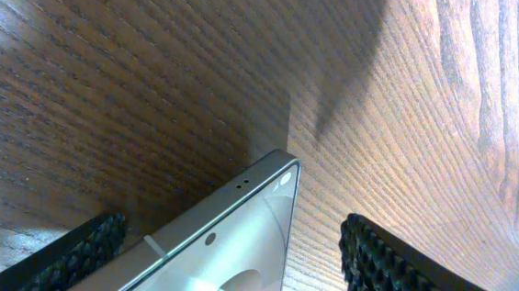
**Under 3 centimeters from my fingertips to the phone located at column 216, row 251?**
yes

